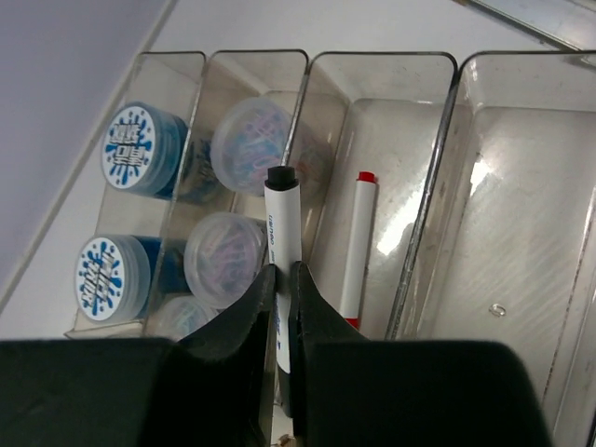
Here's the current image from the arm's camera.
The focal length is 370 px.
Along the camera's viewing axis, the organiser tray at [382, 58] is 18.3 cm out.
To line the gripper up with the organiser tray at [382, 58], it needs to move 4.7 cm to the right.
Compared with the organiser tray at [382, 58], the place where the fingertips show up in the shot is lower.
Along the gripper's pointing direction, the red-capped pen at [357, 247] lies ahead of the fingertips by 6.1 cm.
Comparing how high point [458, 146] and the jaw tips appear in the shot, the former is higher.
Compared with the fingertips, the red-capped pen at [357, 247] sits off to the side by 4.2 cm to the right.
